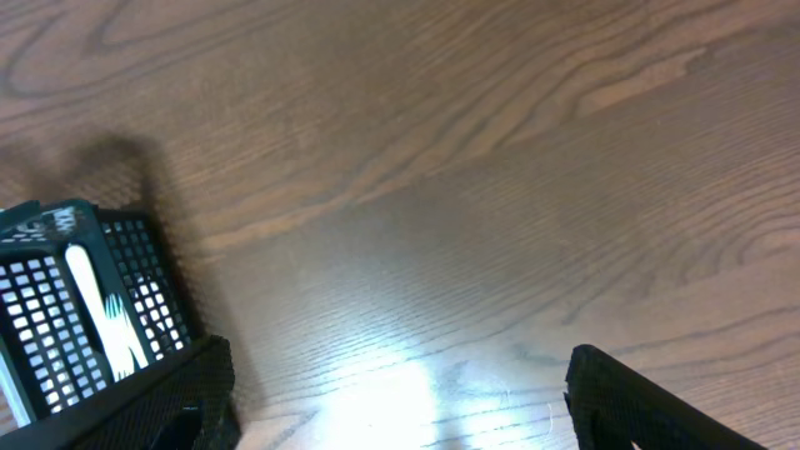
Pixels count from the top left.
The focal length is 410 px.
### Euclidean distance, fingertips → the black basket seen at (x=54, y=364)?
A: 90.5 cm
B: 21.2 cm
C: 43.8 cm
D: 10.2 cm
C

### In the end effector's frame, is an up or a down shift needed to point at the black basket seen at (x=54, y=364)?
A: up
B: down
B

